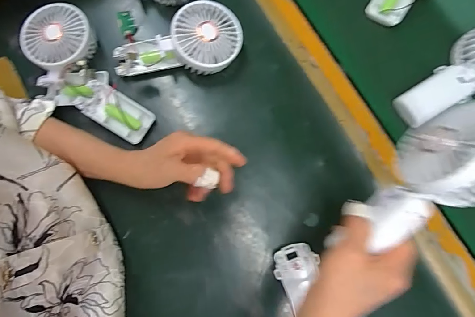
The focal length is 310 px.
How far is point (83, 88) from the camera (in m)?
0.38
